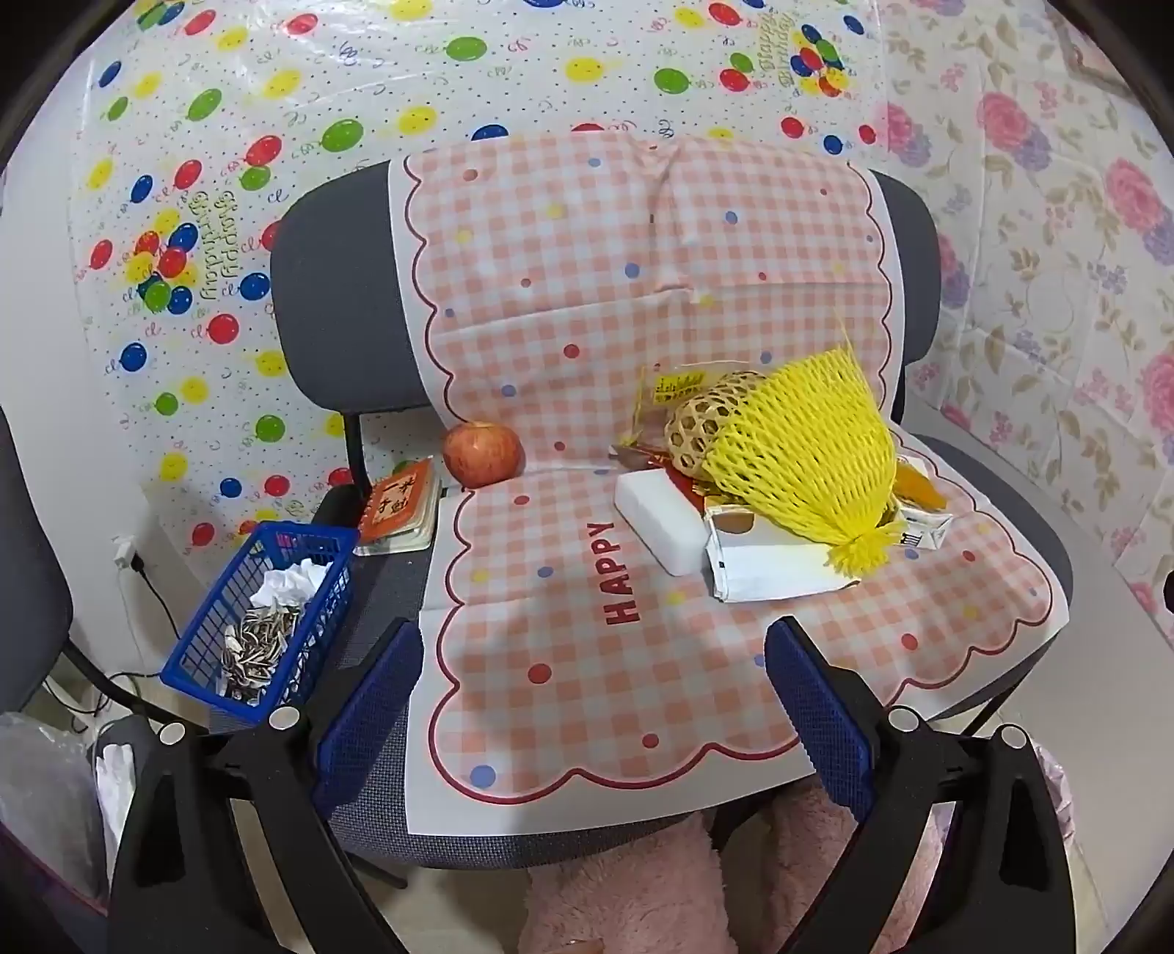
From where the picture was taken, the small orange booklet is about 0.39 metres away.
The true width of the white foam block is 0.05 metres.
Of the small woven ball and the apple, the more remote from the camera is the apple.
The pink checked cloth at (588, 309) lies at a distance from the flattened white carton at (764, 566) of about 0.28 metres.
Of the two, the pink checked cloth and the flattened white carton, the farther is the pink checked cloth.
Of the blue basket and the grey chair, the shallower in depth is the blue basket.
